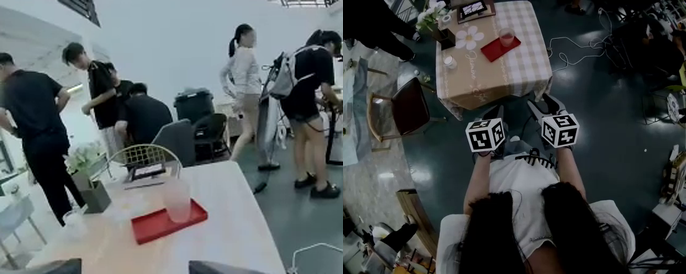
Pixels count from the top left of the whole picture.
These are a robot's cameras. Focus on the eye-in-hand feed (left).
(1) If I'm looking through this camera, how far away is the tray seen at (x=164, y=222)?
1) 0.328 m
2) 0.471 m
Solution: 2
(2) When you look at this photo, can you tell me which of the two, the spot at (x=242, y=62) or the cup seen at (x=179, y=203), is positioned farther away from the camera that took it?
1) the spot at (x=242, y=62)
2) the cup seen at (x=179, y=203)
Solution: 1
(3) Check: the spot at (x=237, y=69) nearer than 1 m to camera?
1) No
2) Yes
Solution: 1
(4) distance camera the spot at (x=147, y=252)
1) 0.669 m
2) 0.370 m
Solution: 2
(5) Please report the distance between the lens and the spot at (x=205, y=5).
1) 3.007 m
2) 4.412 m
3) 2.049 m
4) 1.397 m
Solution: 1
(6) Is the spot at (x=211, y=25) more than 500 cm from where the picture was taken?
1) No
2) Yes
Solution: 1
